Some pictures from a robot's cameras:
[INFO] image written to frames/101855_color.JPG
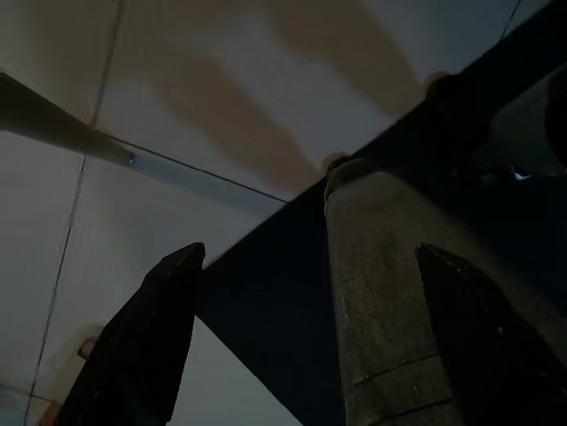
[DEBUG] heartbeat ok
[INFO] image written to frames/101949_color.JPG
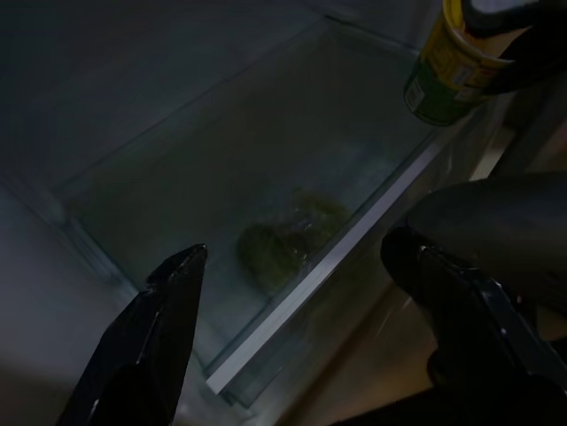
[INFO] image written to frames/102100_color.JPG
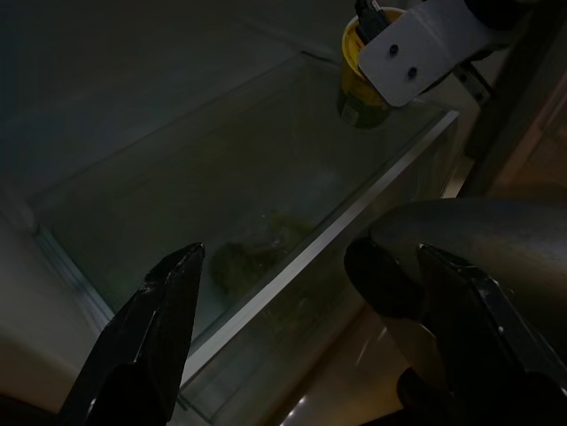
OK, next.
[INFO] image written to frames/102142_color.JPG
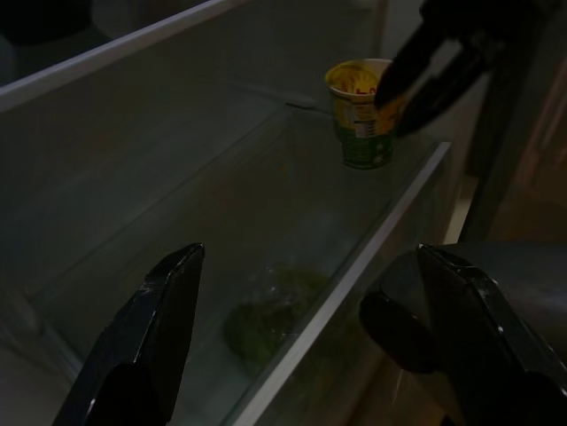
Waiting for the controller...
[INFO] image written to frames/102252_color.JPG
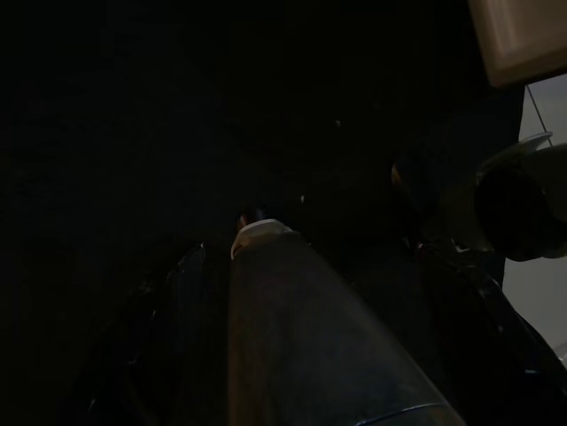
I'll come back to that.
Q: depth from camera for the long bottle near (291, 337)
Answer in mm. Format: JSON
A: {"value_mm": 113}
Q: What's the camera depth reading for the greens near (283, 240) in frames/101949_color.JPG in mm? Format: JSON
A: {"value_mm": 454}
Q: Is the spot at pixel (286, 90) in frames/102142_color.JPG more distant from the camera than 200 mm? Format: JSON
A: {"value": true}
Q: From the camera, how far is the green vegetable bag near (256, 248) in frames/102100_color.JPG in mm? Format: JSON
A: {"value_mm": 482}
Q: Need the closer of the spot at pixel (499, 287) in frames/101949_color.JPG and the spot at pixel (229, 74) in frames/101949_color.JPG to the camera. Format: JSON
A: {"value": "spot at pixel (499, 287) in frames/101949_color.JPG"}
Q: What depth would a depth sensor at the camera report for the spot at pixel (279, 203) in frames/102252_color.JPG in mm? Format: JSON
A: {"value_mm": 552}
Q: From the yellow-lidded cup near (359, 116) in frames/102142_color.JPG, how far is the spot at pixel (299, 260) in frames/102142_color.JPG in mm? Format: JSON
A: {"value_mm": 229}
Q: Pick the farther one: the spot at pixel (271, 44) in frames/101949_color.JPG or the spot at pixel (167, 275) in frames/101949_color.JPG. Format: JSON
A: {"value": "spot at pixel (271, 44) in frames/101949_color.JPG"}
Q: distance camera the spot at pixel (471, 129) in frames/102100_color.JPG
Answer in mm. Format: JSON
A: {"value_mm": 464}
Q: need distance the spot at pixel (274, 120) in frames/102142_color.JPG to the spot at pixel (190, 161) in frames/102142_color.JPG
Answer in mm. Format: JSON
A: {"value_mm": 149}
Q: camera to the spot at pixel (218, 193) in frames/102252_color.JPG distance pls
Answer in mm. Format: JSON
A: {"value_mm": 537}
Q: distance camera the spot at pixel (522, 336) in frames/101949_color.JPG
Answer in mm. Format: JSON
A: {"value_mm": 69}
